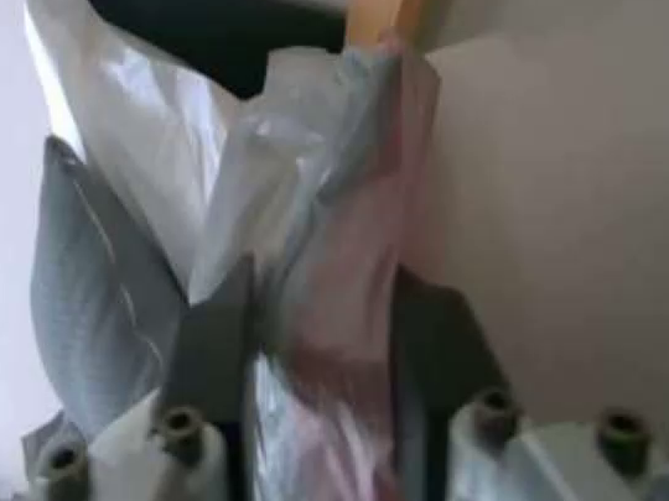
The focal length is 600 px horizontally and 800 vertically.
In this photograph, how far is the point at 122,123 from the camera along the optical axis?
0.765 m

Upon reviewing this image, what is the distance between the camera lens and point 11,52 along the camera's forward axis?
3.066 ft

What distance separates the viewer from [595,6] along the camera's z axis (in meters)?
0.356

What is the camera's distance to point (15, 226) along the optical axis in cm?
134.5

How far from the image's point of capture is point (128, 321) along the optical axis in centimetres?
70.3

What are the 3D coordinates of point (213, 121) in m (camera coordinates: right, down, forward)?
(-0.151, -0.121, 0.742)

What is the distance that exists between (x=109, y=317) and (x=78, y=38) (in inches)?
11.34

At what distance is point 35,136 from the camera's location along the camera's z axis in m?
1.086

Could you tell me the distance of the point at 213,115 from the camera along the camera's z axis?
744 mm

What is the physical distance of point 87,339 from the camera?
697mm

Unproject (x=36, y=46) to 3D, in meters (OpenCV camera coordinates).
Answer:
(-0.388, -0.200, 0.747)

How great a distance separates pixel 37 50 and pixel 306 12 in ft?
1.180

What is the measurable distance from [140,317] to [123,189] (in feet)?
0.471

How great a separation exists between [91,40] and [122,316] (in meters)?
0.291

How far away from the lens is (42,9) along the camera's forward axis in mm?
739

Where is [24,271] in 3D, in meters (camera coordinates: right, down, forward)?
(-0.814, 0.042, 1.511)
